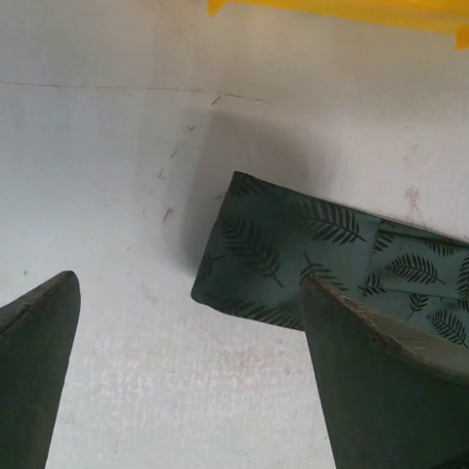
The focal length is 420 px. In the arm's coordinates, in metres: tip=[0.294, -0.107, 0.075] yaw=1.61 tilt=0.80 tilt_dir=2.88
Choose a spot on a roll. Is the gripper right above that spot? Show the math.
Roll: pixel (285, 249)
Where the gripper would land: (150, 254)
Error right in the image ≈ 0.049 m
Error up in the image ≈ 0.007 m
Image right, in the arm's axes = (cos(yaw), sin(yaw)) = (cos(1.61), sin(1.61)) = (-0.039, 0.999)
Image up, in the arm's axes = (-sin(yaw), cos(yaw)) = (-0.999, -0.039)
Move = error right * image right + error up * image up = 0.049 * (-0.039, 0.999) + 0.007 * (-0.999, -0.039) = (-0.009, 0.049) m
Target = tip + move = (0.294, -0.107) + (-0.009, 0.049) = (0.285, -0.058) m
Distance to move = sqrt((-0.009)^2 + 0.049^2) = 0.050 m
Lined up (within 0.02 m)? 0.050 >= 0.02, so no
